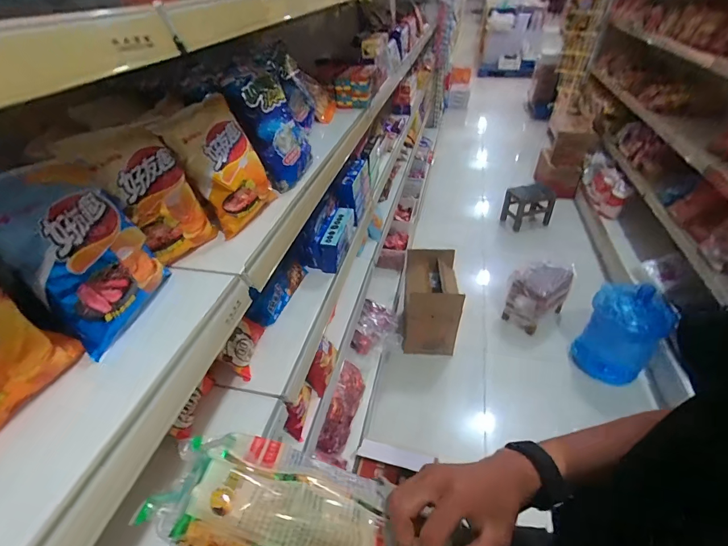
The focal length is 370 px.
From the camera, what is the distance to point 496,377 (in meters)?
2.018

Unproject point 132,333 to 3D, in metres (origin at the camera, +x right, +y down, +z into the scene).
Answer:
(-0.389, 0.102, 0.621)

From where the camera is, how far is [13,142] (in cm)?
45.3

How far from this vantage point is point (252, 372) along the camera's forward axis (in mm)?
846

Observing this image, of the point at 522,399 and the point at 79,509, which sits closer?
the point at 79,509

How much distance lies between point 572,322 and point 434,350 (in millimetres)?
810

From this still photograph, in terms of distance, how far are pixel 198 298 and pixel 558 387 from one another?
1976 millimetres

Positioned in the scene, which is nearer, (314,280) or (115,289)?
(115,289)

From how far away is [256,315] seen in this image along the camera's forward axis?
908mm

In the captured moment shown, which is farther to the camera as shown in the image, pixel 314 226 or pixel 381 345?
pixel 381 345

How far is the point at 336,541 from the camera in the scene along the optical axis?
296 millimetres

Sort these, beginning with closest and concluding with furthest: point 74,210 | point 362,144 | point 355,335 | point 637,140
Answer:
point 74,210
point 362,144
point 355,335
point 637,140

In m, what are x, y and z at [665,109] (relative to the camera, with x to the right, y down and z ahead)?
(1.646, -0.894, 2.014)

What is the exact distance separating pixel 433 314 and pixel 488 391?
2.271 ft

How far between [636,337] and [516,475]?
154.3cm

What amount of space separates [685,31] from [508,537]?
2.498 metres

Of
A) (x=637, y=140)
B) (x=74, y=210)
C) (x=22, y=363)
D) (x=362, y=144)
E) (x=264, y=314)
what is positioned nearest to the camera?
(x=22, y=363)

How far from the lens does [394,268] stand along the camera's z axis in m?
2.060

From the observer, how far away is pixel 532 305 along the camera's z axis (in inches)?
71.43

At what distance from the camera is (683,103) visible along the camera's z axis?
1.975m

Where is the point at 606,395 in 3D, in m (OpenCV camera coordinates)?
(1.291, 0.652, 1.960)

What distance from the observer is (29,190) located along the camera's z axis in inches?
16.44

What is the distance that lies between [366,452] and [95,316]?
94.6 centimetres
